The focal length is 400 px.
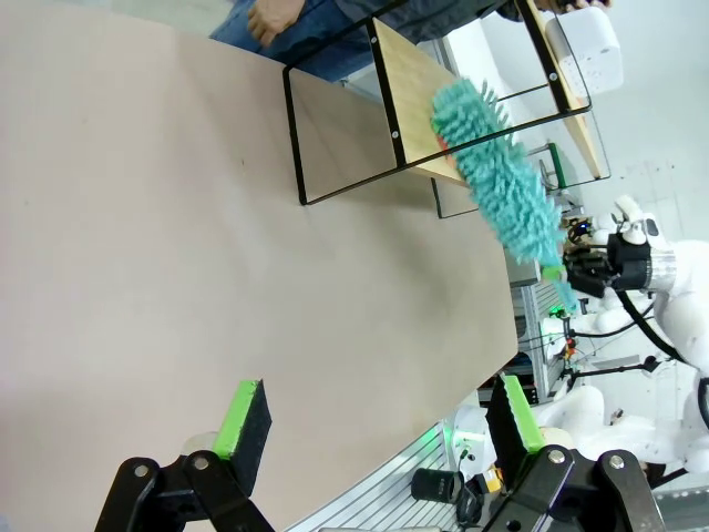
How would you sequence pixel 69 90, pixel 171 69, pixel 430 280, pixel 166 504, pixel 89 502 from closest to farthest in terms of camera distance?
pixel 166 504 → pixel 89 502 → pixel 69 90 → pixel 171 69 → pixel 430 280

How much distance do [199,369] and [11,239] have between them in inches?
8.43

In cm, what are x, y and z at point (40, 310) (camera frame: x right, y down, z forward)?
(-25.2, 3.1, 25.1)

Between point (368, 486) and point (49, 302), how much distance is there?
676 millimetres

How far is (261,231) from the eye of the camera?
45.1 cm

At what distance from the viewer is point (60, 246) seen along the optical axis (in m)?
0.272

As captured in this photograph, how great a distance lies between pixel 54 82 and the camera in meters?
0.268

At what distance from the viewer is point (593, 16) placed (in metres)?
0.287

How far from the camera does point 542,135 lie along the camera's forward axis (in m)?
2.617

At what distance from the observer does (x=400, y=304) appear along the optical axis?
0.652 metres

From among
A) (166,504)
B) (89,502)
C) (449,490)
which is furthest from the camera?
(449,490)

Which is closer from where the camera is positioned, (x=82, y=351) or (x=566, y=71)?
(x=82, y=351)

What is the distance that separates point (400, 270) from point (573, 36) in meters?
0.453

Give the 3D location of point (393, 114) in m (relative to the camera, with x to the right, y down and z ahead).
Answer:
(0.043, -0.170, 0.411)

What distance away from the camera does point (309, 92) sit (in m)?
0.557

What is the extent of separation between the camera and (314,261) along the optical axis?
1.678 feet

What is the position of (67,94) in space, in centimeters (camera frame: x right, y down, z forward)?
(-26.9, -16.5, 27.9)

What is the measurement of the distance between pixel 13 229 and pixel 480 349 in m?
0.883

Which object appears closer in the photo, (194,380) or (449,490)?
(194,380)

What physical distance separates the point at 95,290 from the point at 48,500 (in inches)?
7.40

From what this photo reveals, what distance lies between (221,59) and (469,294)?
691 millimetres

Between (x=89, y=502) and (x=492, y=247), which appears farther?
(x=492, y=247)

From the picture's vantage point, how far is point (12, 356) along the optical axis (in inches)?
8.84
